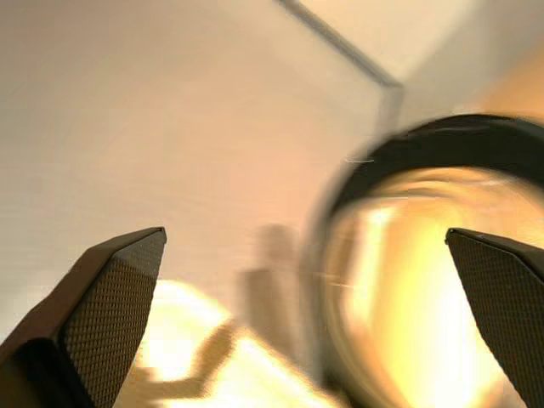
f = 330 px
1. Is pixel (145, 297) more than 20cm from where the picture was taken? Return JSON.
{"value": false}
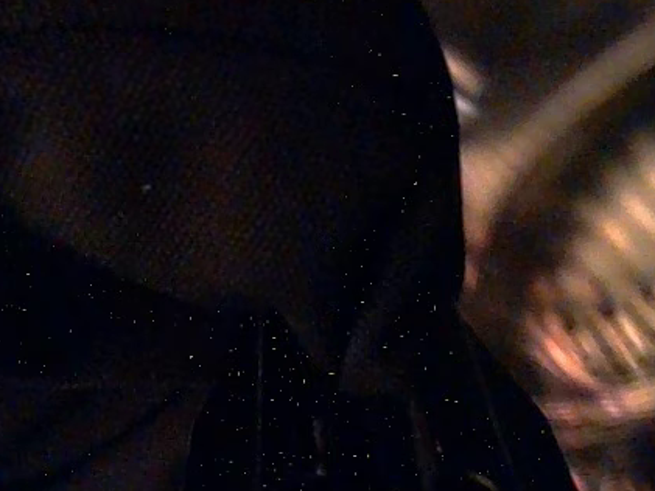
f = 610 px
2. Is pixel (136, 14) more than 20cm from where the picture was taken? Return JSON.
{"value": false}
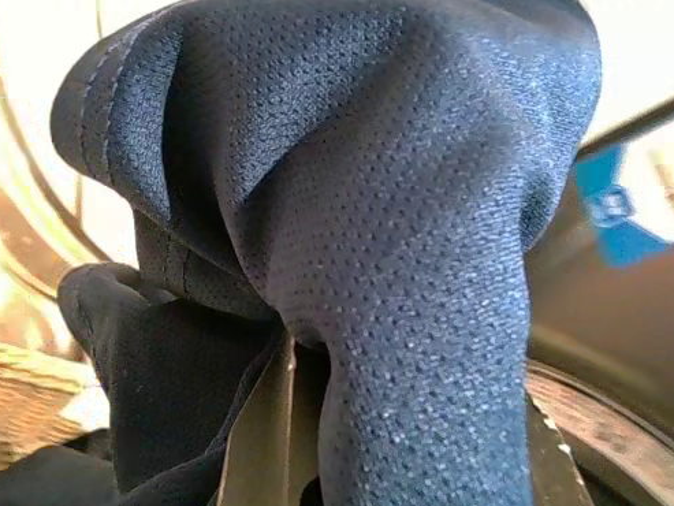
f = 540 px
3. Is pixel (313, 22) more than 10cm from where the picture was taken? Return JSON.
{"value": false}
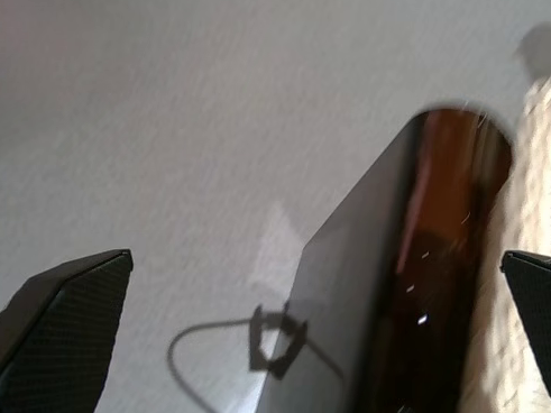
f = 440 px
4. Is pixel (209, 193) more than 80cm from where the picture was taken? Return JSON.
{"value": false}
